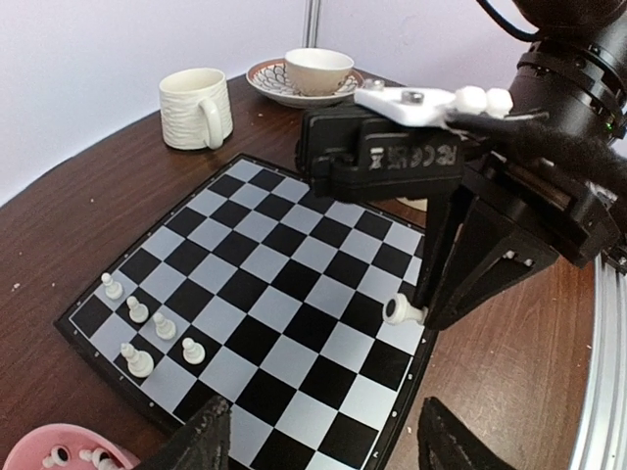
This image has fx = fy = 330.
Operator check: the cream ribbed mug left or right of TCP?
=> left
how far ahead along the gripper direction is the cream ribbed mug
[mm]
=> 342 mm
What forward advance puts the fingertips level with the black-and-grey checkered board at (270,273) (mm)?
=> 176 mm
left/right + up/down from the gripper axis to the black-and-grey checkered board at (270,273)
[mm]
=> left 47 mm and down 49 mm
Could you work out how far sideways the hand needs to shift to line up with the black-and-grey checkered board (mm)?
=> left 47 mm
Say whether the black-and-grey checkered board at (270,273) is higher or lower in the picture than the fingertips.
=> higher
